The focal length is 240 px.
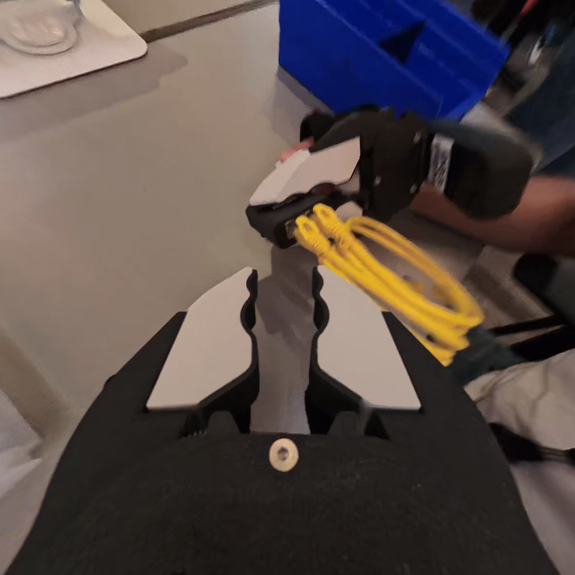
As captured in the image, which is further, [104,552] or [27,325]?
[27,325]

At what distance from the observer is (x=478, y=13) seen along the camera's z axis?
5.605 ft

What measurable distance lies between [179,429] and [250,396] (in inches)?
0.88

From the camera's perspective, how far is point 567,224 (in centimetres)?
30.4

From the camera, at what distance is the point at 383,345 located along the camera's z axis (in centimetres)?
7.9

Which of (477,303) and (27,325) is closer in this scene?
(27,325)

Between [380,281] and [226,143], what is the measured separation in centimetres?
30.2

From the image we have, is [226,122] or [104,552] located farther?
[226,122]

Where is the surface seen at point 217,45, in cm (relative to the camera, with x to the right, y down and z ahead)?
(-11.5, -39.7, 39.5)

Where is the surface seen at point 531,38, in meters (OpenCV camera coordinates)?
(2.315, -2.363, 2.289)

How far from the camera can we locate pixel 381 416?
6.0cm

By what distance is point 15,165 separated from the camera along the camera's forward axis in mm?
264

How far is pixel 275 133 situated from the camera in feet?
1.158

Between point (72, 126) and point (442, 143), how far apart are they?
15.90 inches

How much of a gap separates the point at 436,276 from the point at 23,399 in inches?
13.66

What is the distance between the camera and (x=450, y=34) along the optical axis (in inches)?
14.94

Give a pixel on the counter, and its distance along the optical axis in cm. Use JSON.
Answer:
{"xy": [124, 186], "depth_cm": 28.0}

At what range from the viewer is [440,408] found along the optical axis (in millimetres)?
61
